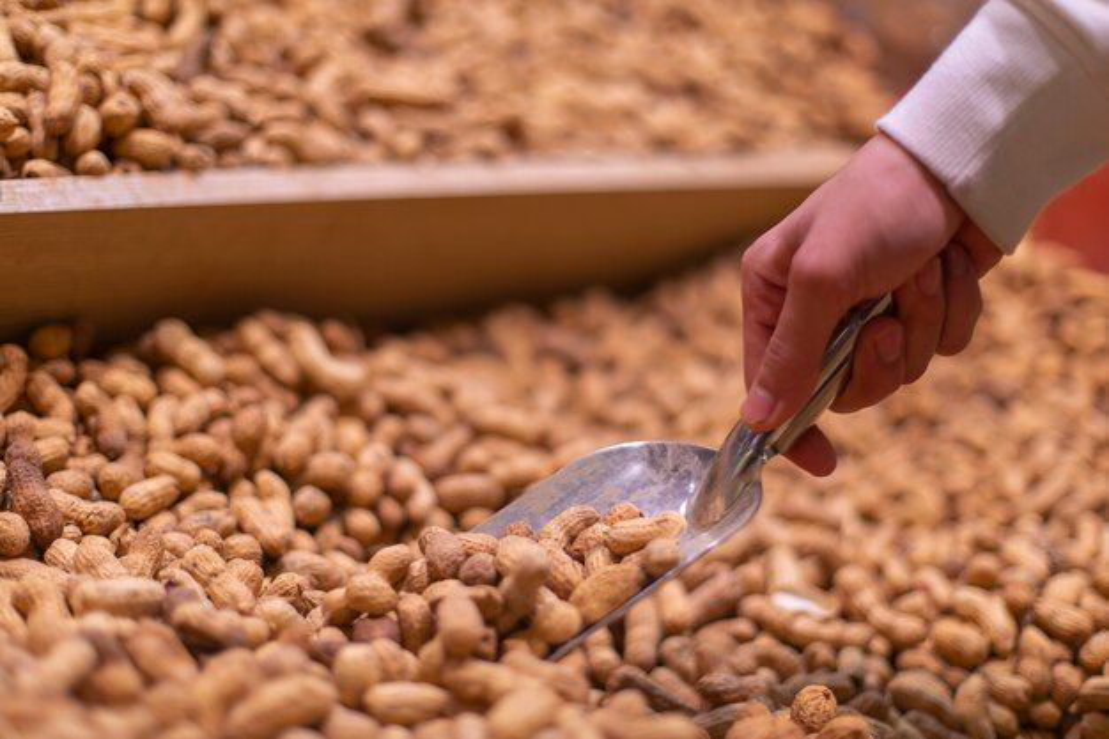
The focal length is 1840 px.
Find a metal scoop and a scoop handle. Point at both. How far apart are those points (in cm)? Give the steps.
Metal scoop: at (684, 477), depth ≈ 77.7 cm
Scoop handle: at (778, 440), depth ≈ 73.5 cm
Offset across the image ≈ 3.9 cm
Depth offset = 77.7 - 73.5 = 4.2 cm
Straight-line distance = √(offset across the image² + depth offset²) = √(3.9² + 4.2²) = 5.7 cm
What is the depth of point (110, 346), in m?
0.911
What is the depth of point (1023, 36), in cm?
66.6
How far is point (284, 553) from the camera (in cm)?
79.5
